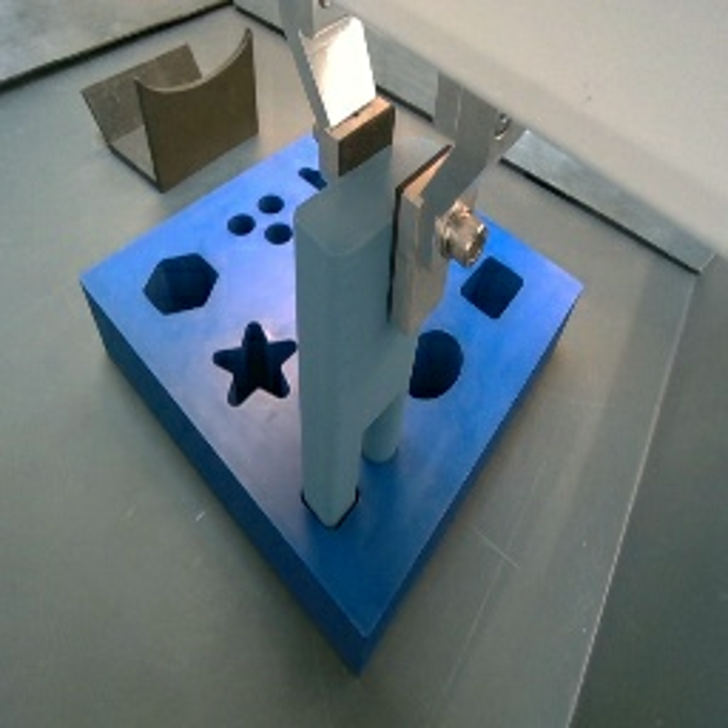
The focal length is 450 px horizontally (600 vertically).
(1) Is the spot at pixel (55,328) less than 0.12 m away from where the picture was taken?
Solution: no
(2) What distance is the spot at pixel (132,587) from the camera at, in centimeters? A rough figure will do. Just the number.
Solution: 23
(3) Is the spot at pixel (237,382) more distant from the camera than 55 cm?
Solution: no
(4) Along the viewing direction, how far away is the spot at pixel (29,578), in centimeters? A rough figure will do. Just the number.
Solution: 22
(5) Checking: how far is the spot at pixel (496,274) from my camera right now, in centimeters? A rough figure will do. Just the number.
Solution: 31
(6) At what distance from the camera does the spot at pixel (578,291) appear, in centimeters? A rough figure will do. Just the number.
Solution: 30
